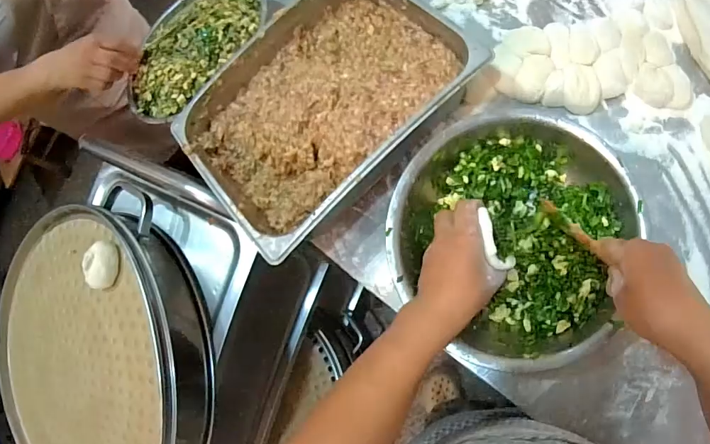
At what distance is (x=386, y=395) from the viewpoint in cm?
31.1

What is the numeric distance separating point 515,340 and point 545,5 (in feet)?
1.51

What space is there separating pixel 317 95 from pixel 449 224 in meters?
0.23

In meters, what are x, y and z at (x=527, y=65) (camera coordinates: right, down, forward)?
(0.198, -0.199, 0.481)

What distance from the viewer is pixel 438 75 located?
1.542 ft

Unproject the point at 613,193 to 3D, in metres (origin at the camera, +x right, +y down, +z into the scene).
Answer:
(0.268, -0.039, 0.403)

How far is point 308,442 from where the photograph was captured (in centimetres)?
29.0

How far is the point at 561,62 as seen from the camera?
18.62 inches

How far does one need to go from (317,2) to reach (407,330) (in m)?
0.44

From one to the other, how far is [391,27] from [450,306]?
362 mm

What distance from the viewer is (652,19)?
46.3 cm

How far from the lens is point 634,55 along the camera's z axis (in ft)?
1.48

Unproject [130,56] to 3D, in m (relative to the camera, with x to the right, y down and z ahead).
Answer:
(-0.350, -0.258, 0.566)

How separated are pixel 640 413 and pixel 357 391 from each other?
0.34 metres

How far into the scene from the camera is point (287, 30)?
0.54 metres

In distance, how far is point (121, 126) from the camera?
860mm

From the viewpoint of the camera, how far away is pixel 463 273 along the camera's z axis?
373 mm
